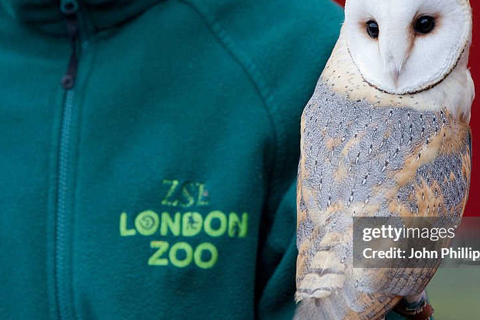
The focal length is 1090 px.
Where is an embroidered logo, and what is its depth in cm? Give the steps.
Location: (184, 226)
Edge pixels: (118, 226), (247, 226)
Size in the image = 247 - 118 = 129 px
True size ≈ 11.0 cm
Depth = focal length · true size / size in the image = 1090 · 11.0 / 129 = 92.9 cm
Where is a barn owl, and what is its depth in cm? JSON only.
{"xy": [381, 155], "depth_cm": 78.2}
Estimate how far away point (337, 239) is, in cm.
75.9
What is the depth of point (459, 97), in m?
0.802
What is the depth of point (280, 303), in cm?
97.9
